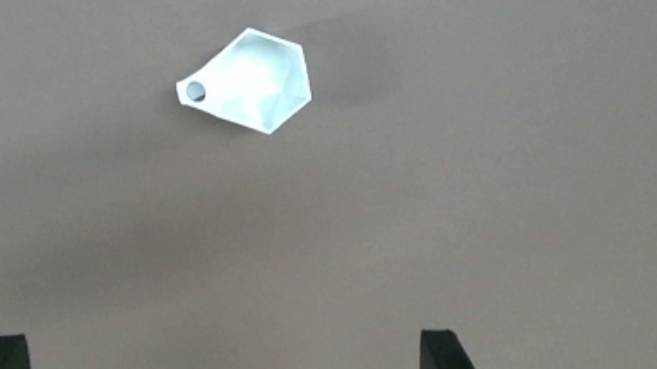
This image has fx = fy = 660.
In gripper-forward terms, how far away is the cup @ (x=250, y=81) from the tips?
41.9 cm
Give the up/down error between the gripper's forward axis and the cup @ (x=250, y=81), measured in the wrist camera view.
3.1 cm up
